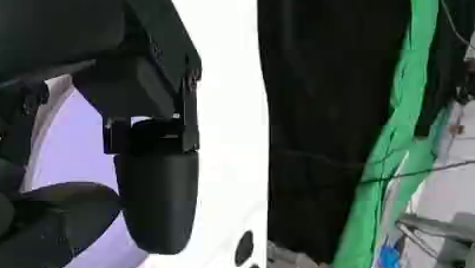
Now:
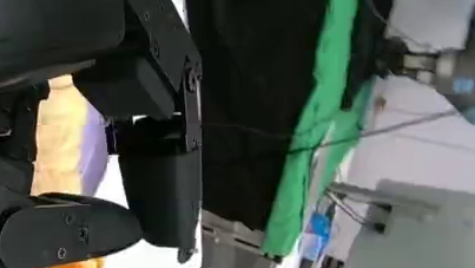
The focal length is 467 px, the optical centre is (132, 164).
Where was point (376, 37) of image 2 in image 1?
[456, 61]
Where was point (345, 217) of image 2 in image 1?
[418, 251]
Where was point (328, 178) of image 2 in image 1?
[399, 209]
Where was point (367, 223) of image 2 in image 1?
[444, 261]
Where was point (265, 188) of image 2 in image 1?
[333, 220]
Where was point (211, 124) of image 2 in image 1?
[275, 152]
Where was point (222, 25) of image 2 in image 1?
[289, 50]
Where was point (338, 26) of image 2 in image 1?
[417, 51]
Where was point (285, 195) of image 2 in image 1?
[355, 228]
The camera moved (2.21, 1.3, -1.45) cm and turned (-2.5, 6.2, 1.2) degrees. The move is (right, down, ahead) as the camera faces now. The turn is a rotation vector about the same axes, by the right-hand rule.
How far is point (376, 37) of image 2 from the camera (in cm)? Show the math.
In image 1: (456, 61)
Lens distortion: too large to triangulate
Depth ~ 107.6 cm
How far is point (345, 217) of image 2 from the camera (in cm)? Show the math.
In image 1: (418, 251)
Lens distortion: small
Corrected for the turn = (418, 251) rotated by (2.5, -6.2, -1.2) degrees = (352, 221)
Shift in x = 352 - 345 = 7 px, too small to triangulate
Depth ~ 181.8 cm
